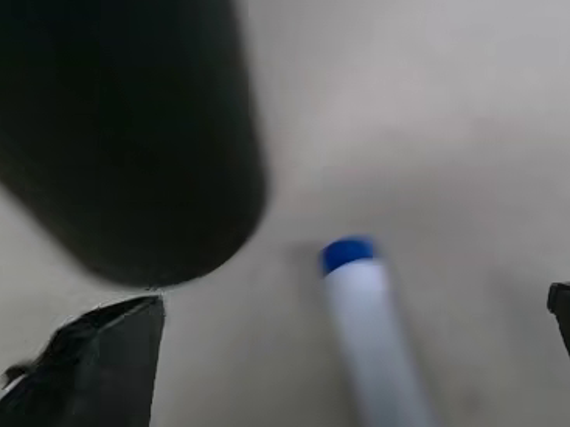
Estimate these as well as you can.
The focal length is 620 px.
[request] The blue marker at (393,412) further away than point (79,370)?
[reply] yes
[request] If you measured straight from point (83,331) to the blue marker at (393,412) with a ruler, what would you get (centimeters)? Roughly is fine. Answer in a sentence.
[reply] distance from point (83,331) to the blue marker at (393,412) is roughly 7 cm
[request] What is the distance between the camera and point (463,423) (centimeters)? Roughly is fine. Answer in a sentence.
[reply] In camera coordinates, point (463,423) has a depth of 13 cm.
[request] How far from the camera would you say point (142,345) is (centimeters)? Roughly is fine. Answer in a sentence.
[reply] The distance from the camera to point (142,345) is 9 cm.
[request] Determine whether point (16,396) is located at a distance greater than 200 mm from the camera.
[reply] no
